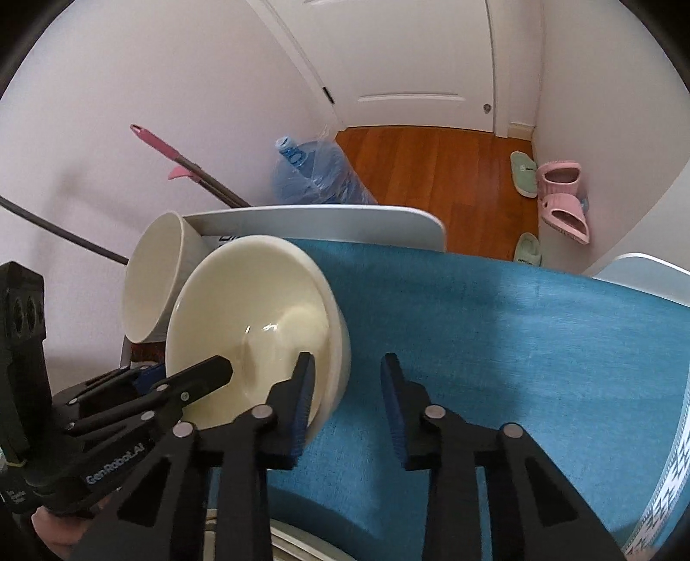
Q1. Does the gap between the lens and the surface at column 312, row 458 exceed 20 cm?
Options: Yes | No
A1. No

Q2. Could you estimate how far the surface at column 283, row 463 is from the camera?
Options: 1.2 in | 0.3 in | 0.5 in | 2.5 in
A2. 2.5 in

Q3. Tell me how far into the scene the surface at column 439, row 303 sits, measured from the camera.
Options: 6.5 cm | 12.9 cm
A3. 12.9 cm

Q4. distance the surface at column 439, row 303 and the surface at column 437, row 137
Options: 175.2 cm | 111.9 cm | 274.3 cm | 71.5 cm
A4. 111.9 cm

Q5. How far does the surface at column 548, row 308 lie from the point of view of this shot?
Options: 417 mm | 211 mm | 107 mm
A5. 107 mm

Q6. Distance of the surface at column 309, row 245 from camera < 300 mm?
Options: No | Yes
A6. Yes

